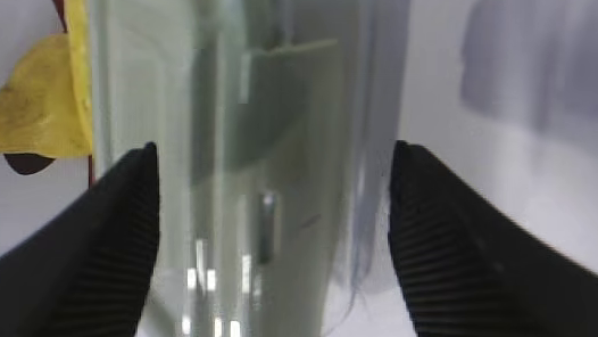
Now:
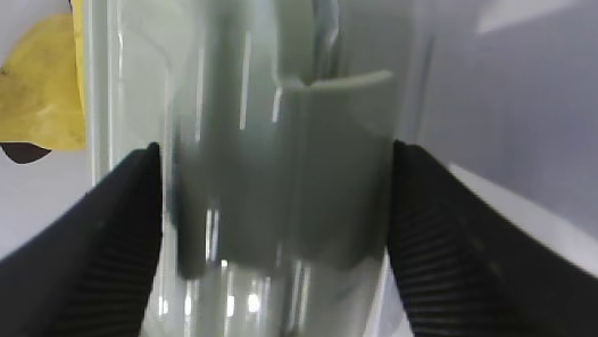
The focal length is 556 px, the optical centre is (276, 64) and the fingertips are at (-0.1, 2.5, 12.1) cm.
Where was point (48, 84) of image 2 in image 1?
[48, 96]
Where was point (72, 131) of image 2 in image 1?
[71, 138]
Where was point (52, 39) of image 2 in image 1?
[50, 56]
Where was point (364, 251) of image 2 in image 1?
[322, 178]
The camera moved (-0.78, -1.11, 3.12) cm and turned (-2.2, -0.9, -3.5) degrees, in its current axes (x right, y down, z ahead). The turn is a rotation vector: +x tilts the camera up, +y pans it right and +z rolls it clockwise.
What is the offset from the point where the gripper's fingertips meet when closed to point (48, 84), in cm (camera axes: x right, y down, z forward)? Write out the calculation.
In image 1: (48, 96)
Lens distortion: small
With the camera's turn undone = (48, 96) rotated by (2.2, 0.9, 3.5) degrees = (57, 61)
Disparity in y = 61 − 84 = -23 px
Pixels from centre = 61 − 64 = -3 px
Depth = (focal length × move down − pixels from centre × move ahead) ÷ disparity = (556 × (-1.11) − (-3) × 3.12) ÷ (-23) = (-617.16 − (-9.36)) ÷ (-23) = -607.8 ÷ (-23) = 26.4 cm
Right of the camera = (x − centre x) × depth ÷ focal length = (48 − 276) × 26.4 ÷ 556 = -10.8 cm
Down from the camera = (y − centre y) × depth ÷ focal length = (84 − 64) × 26.4 ÷ 556 = 0.9 cm
From the fingertips = (right, down, depth) − fingertips = (-10.8, 0.9, 26.4) − (-0.1, 2.5, 12.1) = (-10.7, -1.6, 14.3) cm
Would the fingertips close on that exact spot? no
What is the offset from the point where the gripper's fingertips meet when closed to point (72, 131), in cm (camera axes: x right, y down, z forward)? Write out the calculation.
In image 1: (71, 138)
Lens distortion: small
With the camera's turn undone = (71, 138) rotated by (2.2, 0.9, 3.5) degrees = (78, 104)
Disparity in y = 104 − 131 = -27 px
Pixels from centre = 104 − 64 = 40 px
Depth = (focal length × move down − pixels from centre × move ahead) ÷ disparity = (556 × (-1.11) − 40 × 3.12) ÷ (-27) = (-617.16 − 124.8) ÷ (-27) = -741.96 ÷ (-27) = 27.5 cm
Right of the camera = (x − centre x) × depth ÷ focal length = (72 − 276) × 27.5 ÷ 556 = -10.1 cm
Down from the camera = (y − centre y) × depth ÷ focal length = (131 − 64) × 27.5 ÷ 556 = 3.3 cm
From the fingertips = (right, down, depth) − fingertips = (-10.1, 3.3, 27.5) − (-0.1, 2.5, 12.1) = (-10.0, 0.8, 15.4) cm
Would the fingertips close on that exact spot? no
